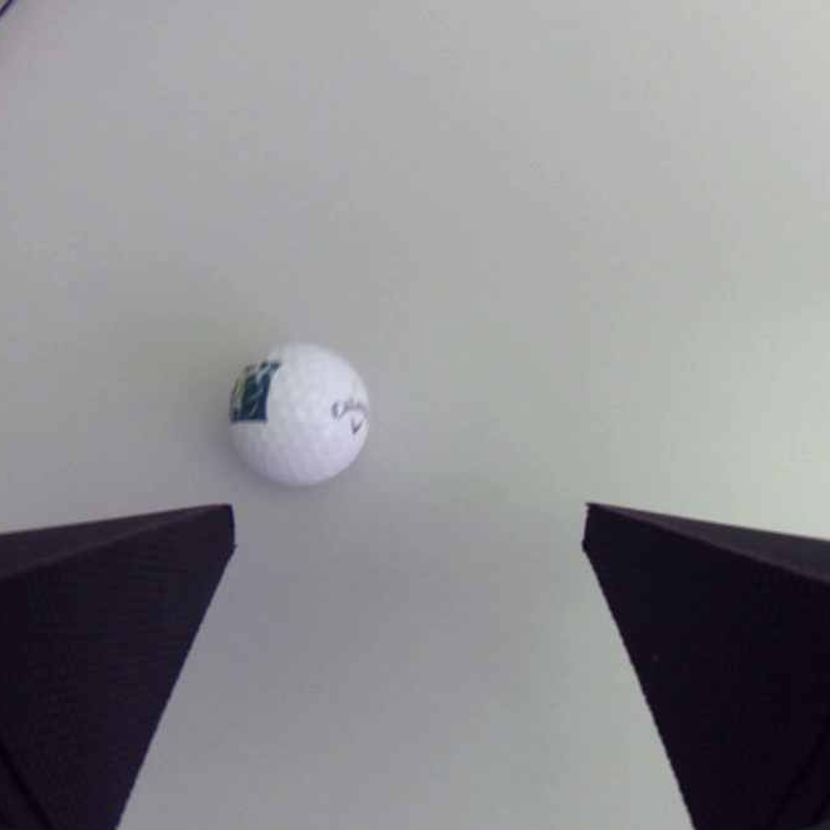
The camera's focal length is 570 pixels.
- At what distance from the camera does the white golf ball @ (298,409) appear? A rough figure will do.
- 155 mm.
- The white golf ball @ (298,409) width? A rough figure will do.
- 40 mm.
